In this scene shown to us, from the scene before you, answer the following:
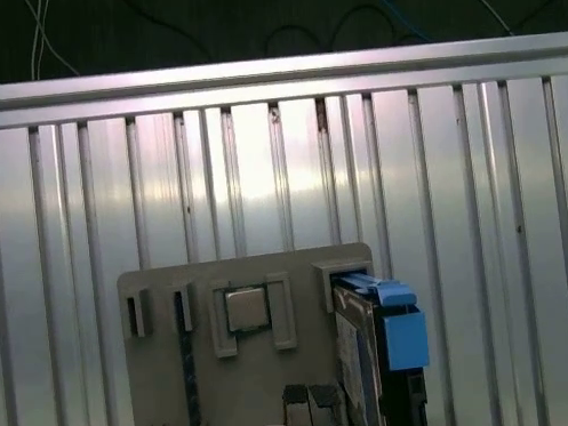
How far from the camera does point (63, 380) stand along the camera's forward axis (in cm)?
36.0

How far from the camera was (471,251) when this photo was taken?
1.271 ft

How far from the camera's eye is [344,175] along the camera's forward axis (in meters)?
0.385

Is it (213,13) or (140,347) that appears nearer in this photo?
(140,347)

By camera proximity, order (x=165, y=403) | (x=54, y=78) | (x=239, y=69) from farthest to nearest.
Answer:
(x=54, y=78) → (x=239, y=69) → (x=165, y=403)

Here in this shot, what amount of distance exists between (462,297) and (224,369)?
208mm

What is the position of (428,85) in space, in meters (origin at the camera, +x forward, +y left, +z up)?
(0.396, -0.124, 0.110)

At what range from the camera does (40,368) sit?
36.0cm

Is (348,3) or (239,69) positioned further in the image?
(348,3)

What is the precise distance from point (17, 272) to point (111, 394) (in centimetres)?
12.7

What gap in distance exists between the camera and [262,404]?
35.8 cm

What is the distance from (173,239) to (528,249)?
303 mm

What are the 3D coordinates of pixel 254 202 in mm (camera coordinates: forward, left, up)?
(380, 25, 8)

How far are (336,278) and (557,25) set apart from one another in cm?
134.3

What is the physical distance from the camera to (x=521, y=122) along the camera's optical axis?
0.398 meters

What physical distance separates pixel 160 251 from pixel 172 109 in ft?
0.393

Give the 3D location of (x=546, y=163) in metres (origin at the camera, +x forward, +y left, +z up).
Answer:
(0.397, -0.229, 0.043)

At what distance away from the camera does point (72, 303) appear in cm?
36.7

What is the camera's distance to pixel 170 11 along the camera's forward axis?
1.236 metres

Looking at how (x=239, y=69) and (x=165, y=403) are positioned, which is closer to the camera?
(x=165, y=403)

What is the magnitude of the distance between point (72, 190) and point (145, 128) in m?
0.079

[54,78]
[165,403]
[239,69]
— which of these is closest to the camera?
[165,403]

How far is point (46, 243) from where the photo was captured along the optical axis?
0.371 meters
